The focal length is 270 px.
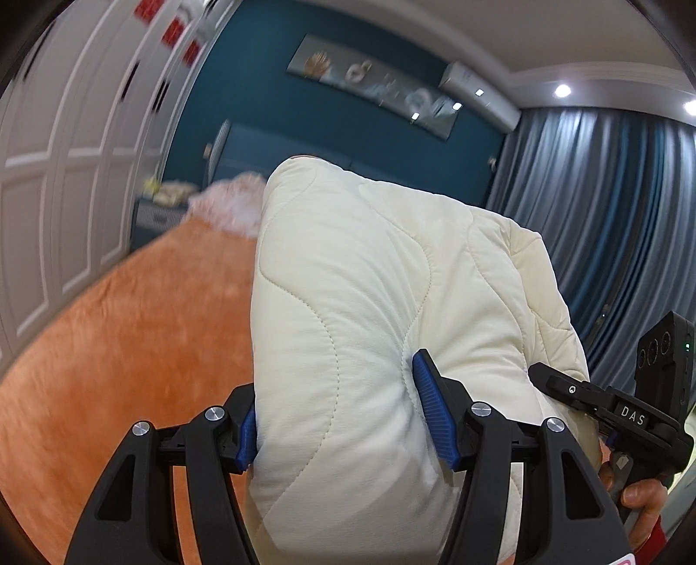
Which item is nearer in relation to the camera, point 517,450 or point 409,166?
point 517,450

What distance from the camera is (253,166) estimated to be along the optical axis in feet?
5.199

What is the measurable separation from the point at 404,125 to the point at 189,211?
1695 mm

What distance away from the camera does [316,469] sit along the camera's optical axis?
0.224 ft

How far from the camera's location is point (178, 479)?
0.241 meters

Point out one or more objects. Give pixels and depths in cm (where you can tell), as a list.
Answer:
- white wardrobe [57,174]
- cream quilted coat [370,278]
- orange bedspread [131,330]: 43.0 cm

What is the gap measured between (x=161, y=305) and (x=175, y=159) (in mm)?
1672

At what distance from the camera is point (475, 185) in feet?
7.089

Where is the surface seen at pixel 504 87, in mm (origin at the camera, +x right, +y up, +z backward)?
(1406, 1849, -1596)

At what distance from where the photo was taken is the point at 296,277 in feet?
0.353

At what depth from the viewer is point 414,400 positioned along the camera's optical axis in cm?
9.7

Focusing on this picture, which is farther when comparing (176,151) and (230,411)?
(176,151)

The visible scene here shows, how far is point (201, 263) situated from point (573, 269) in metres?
2.041

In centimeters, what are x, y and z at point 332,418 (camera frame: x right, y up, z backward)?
(-0.5, -4.0, -7.7)

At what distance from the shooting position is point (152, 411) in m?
0.314

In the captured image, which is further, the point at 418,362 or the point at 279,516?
the point at 418,362

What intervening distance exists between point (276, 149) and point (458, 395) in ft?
6.238

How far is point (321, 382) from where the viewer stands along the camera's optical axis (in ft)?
0.276
